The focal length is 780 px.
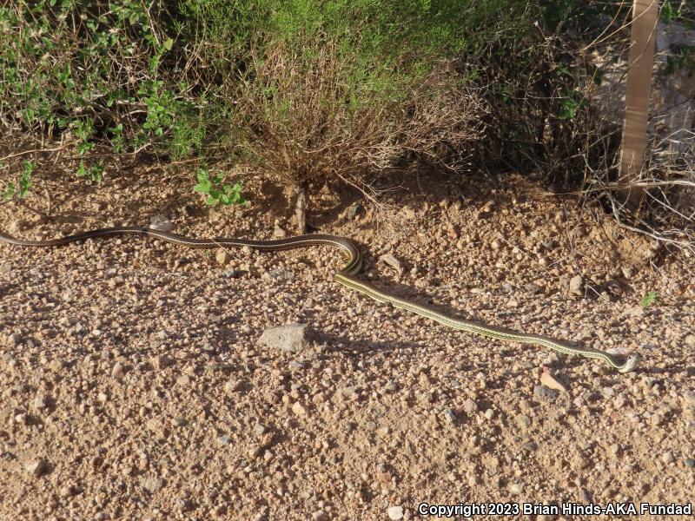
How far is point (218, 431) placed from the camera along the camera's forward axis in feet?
14.5

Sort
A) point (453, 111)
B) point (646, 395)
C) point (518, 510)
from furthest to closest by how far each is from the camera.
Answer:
point (453, 111) > point (646, 395) > point (518, 510)

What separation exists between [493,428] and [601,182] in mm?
3074

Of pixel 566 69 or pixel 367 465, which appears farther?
pixel 566 69

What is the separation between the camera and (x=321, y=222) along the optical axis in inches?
272

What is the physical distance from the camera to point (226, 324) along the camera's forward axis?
5.38 m

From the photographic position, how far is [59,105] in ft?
21.2

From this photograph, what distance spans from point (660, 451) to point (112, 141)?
15.7 ft

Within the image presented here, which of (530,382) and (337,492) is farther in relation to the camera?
(530,382)

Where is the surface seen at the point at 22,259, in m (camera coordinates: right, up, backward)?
(-2.53, 0.01, -6.08)

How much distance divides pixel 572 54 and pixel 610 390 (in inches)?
119

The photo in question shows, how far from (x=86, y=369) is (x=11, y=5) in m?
3.21

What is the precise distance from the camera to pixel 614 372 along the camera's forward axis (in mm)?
5125

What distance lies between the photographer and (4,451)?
14.0 ft

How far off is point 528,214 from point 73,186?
404cm

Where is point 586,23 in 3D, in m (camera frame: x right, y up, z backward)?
(2.09, 2.06, -6.81)

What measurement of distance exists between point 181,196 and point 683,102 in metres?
4.56

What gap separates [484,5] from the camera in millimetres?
6133

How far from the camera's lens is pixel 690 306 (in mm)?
6285

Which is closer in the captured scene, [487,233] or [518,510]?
[518,510]

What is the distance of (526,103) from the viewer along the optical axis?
22.8 ft

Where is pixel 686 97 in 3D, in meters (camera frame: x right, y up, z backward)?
(3.13, 1.50, -7.22)

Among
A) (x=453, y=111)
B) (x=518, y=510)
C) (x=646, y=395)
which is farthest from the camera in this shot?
(x=453, y=111)
